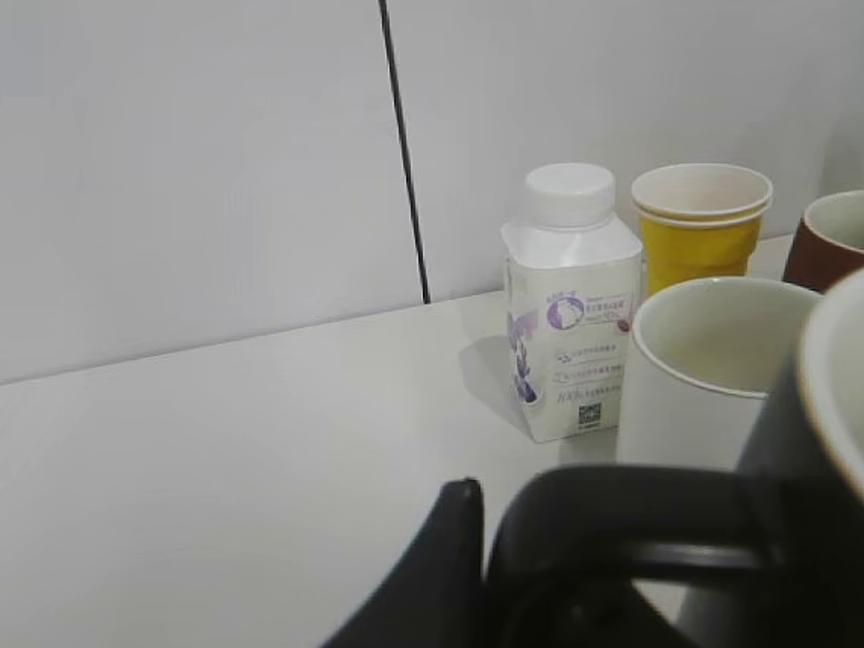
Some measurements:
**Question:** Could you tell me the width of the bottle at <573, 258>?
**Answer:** 5.7 cm

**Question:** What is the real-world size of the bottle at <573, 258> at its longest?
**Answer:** 12.4 cm

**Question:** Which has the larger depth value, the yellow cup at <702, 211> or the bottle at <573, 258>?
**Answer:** the yellow cup

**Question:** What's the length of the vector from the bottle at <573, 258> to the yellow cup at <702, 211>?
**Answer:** 9.3 cm

